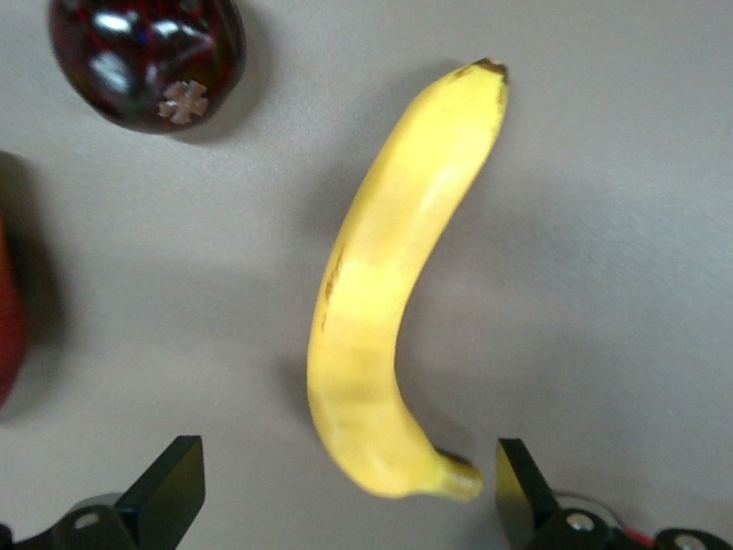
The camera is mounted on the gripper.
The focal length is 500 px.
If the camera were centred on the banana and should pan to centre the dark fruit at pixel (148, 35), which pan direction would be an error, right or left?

right

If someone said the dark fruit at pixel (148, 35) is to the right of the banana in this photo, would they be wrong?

yes

